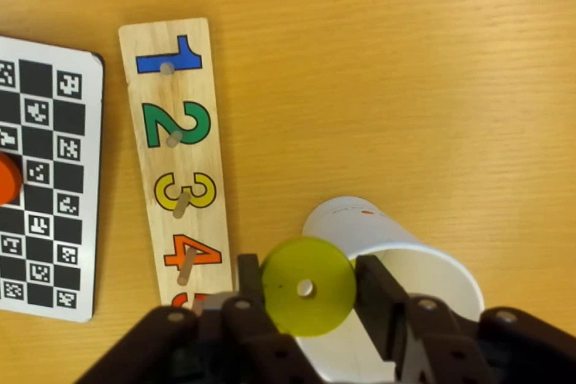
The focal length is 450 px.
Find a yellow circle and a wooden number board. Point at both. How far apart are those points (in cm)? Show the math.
Yellow circle: at (309, 318), depth ~ 17.3 cm
Wooden number board: at (176, 165), depth ~ 29.4 cm
Offset across the image ~ 9.8 cm
Depth offset = 29.4 - 17.3 = 12.1 cm
Distance = sqrt(offset across the image**2 + depth offset**2) = sqrt(9.8**2 + 12.1**2) = 15.6 cm
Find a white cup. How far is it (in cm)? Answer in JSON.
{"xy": [354, 226], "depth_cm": 23.9}
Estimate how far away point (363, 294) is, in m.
0.158
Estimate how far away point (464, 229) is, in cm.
31.5
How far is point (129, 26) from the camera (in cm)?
26.3
